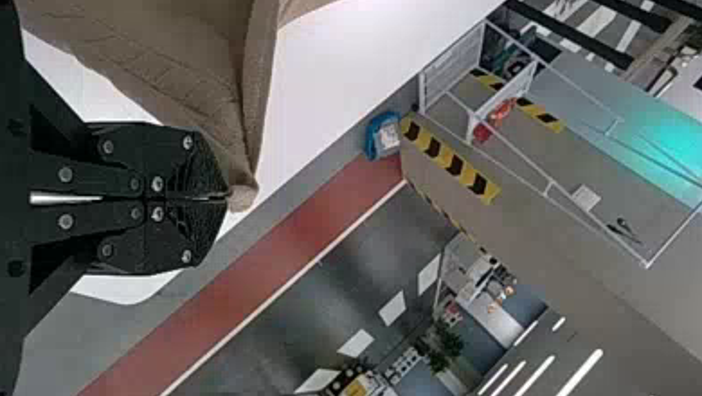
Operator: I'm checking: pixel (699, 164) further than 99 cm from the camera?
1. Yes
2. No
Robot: 1
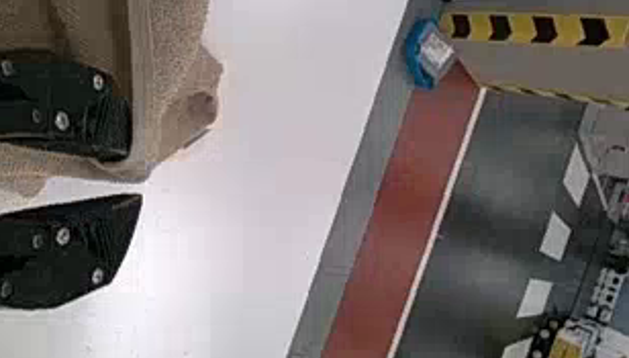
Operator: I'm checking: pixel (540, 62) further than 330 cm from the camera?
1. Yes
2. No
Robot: 2
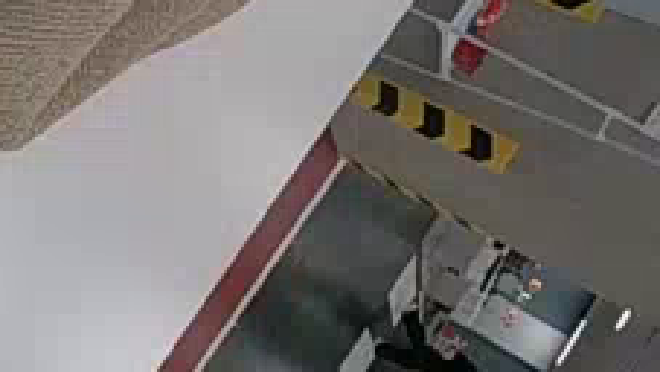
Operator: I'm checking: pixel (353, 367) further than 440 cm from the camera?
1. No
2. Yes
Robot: 2
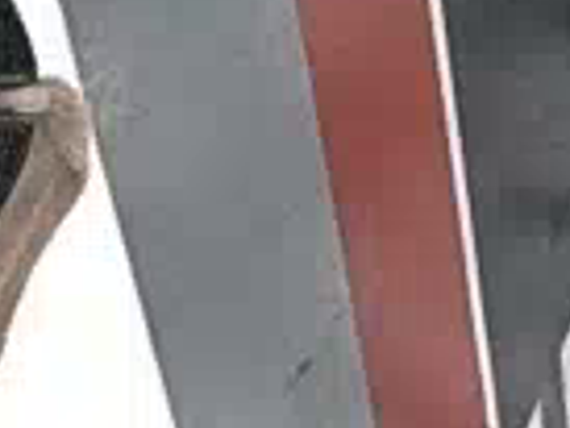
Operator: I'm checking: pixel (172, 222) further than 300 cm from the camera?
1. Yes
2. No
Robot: 2
